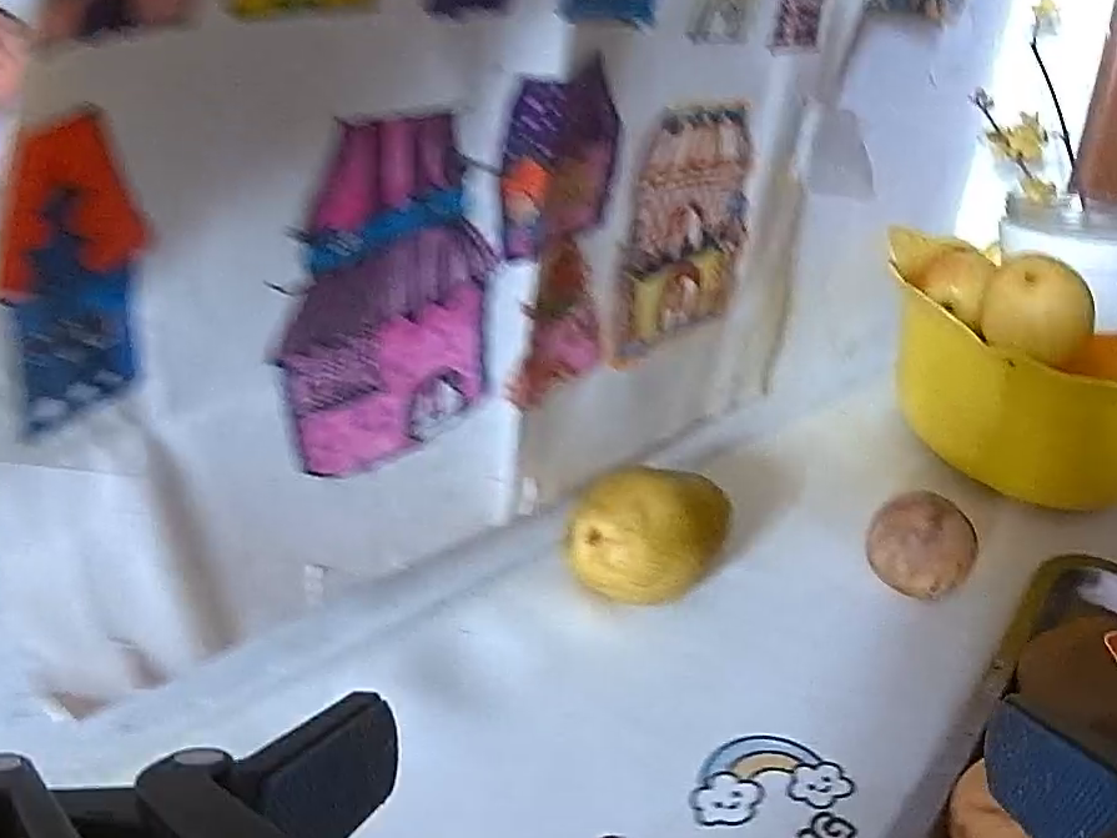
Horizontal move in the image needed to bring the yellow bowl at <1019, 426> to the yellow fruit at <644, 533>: left.
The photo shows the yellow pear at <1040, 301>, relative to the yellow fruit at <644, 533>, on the right.
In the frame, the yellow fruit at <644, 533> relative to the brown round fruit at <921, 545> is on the left.
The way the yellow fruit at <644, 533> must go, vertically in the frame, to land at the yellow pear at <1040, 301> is up.
